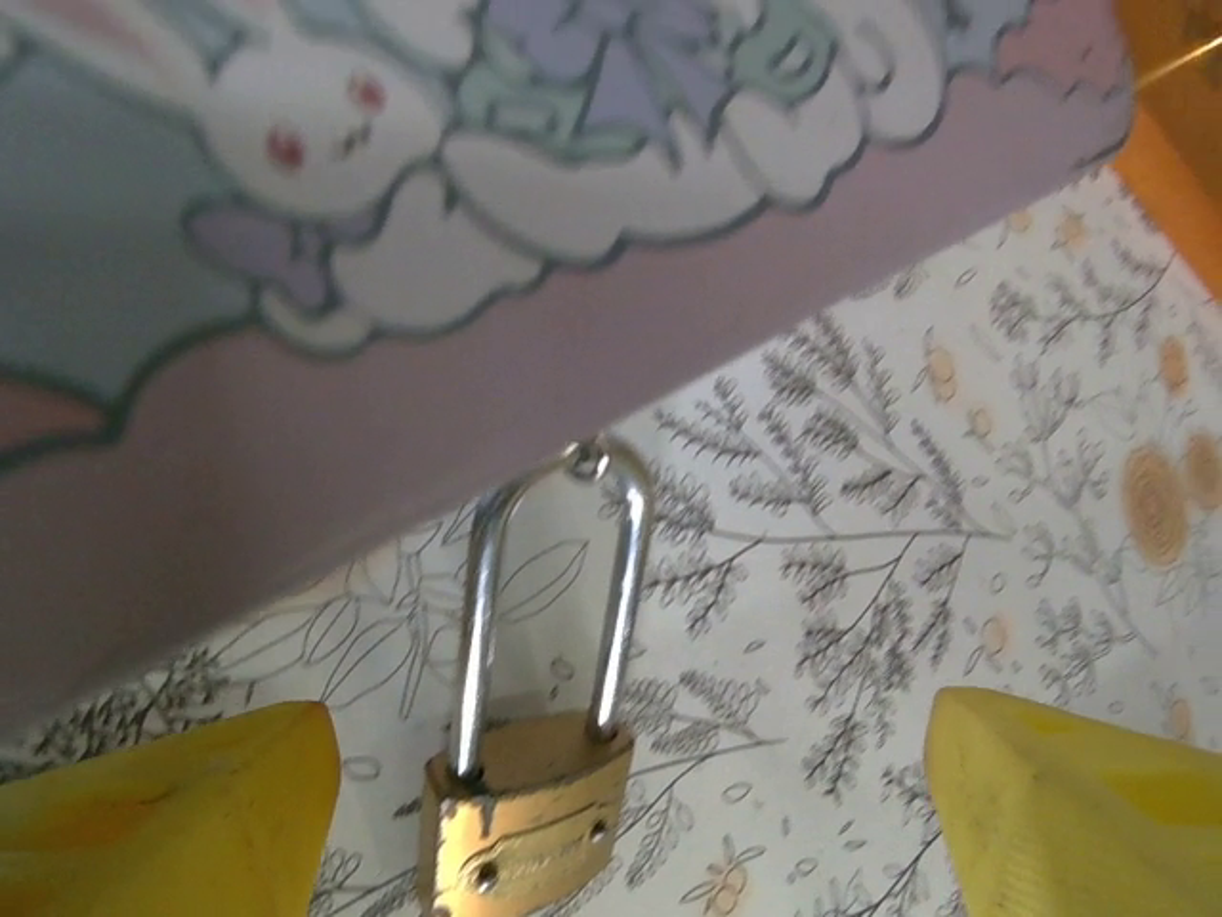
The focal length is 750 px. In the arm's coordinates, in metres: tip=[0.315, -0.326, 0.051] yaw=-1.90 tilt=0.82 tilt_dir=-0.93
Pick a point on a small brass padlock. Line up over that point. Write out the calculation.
Small brass padlock: at (520, 818)
Where the gripper would land: (575, 717)
Error right in the picture ≈ -0.010 m
Error up in the picture ≈ -0.012 m
Picture right, in the arm's axes = (cos(yaw), sin(yaw)) = (cos(-1.90), sin(-1.90)) = (-0.323, -0.946)
Picture up, in the arm's axes = (-sin(yaw), cos(yaw)) = (0.946, -0.323)
Move = error right × picture right + error up × picture up = -0.010 × (-0.323, -0.946) + (-0.012) × (0.946, -0.323) = (-0.008, 0.013) m
New position = tip + move = (0.315, -0.326) + (-0.008, 0.013) = (0.307, -0.313) m
Distance to move = √((-0.008)² + 0.013²) = 0.015 m
Lined up before moving (within 0.02 m)? 0.015 < 0.02, so yes
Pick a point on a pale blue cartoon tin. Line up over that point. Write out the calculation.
Pale blue cartoon tin: at (478, 289)
Where the gripper would land: (575, 717)
Error right in the picture ≈ -0.036 m
Error up in the picture ≈ 0.035 m
Picture right, in the arm's axes = (cos(yaw), sin(yaw)) = (cos(-1.90), sin(-1.90)) = (-0.323, -0.946)
Picture up, in the arm's axes = (-sin(yaw), cos(yaw)) = (0.946, -0.323)
Move = error right × picture right + error up × picture up = -0.036 × (-0.323, -0.946) + 0.035 × (0.946, -0.323) = (0.045, 0.023) m
New position = tip + move = (0.315, -0.326) + (0.045, 0.023) = (0.360, -0.303) m
Distance to move = √(0.045² + 0.023²) = 0.051 m
Lined up before moving (within 0.02 m)? 0.051 ≥ 0.02, so no
